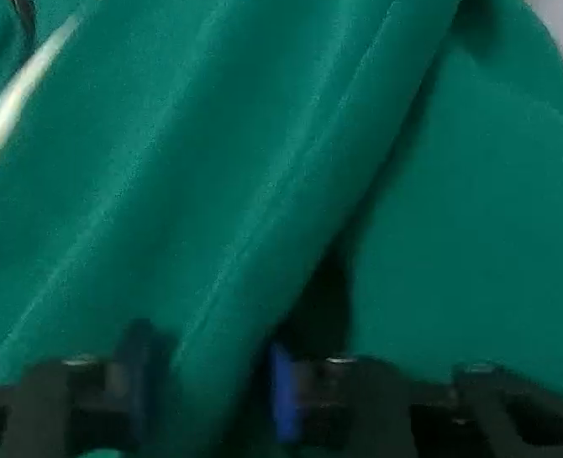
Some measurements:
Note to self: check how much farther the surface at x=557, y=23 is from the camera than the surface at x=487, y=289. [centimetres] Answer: roughly 6.0 cm
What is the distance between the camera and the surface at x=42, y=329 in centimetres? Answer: roughly 14.0 cm
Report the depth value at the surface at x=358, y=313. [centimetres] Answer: roughly 12.9 cm
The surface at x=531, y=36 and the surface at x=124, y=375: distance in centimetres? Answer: roughly 14.3 cm
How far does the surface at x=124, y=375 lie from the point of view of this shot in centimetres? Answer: roughly 9.8 cm
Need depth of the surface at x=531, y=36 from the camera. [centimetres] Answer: roughly 16.6 cm
